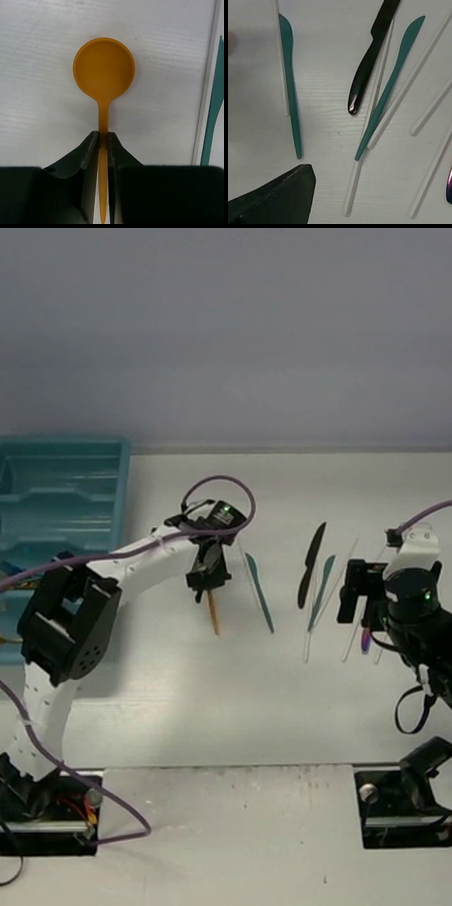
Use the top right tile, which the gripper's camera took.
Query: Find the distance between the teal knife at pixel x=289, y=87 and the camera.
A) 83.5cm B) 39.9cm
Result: B) 39.9cm
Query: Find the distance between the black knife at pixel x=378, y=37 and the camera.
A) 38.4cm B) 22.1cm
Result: A) 38.4cm
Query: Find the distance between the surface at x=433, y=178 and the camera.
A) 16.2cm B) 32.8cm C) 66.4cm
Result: B) 32.8cm
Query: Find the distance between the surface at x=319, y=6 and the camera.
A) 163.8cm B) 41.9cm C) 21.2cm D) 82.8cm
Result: B) 41.9cm
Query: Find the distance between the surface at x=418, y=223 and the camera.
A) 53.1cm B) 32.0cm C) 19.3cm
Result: B) 32.0cm
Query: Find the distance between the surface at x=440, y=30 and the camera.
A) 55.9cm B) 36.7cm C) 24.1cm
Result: B) 36.7cm
